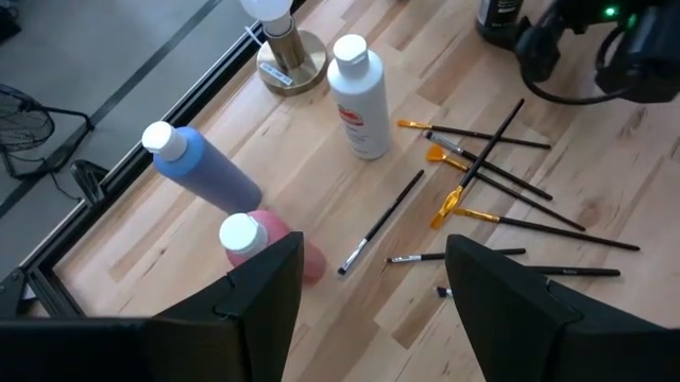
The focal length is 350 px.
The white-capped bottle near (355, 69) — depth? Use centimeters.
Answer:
28 centimeters.
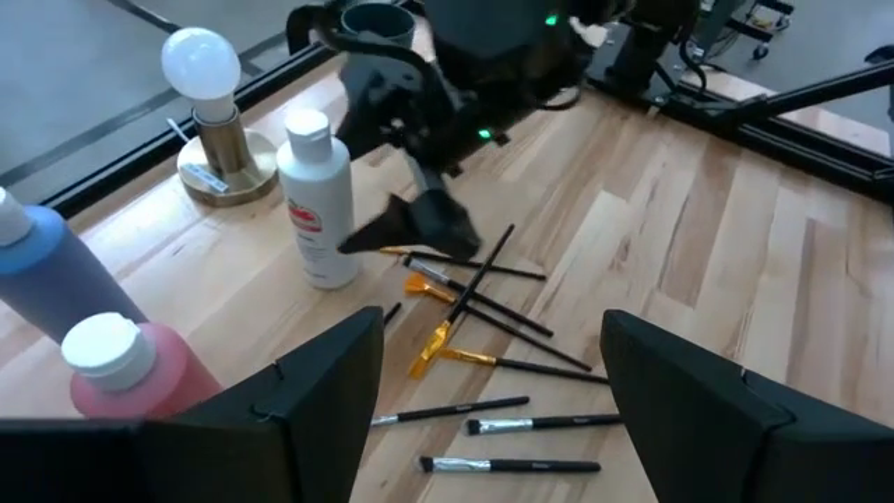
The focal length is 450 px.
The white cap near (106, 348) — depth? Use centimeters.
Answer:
19 centimeters.
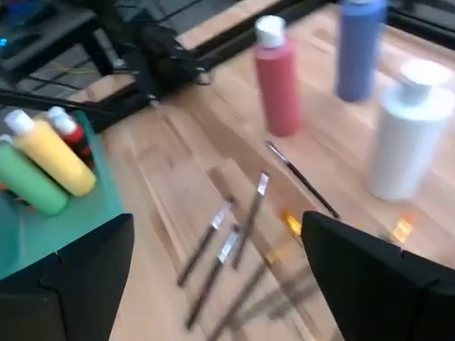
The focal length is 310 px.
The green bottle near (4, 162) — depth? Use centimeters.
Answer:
41 centimeters.
